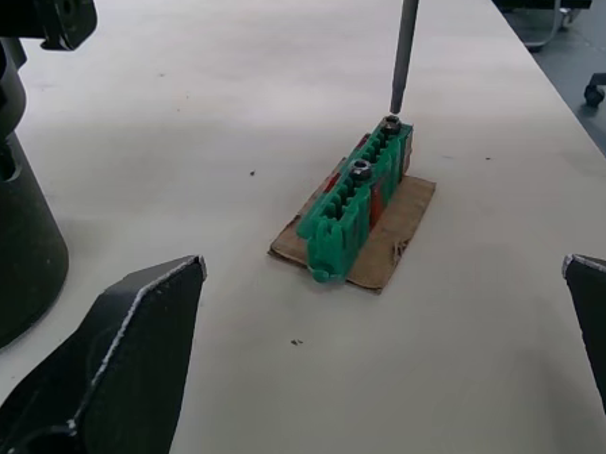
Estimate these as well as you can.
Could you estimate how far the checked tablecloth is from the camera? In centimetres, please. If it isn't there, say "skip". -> skip
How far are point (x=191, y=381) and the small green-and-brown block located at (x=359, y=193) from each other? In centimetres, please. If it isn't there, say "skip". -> Around 5.1 centimetres, point to point.
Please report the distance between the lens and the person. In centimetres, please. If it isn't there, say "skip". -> skip
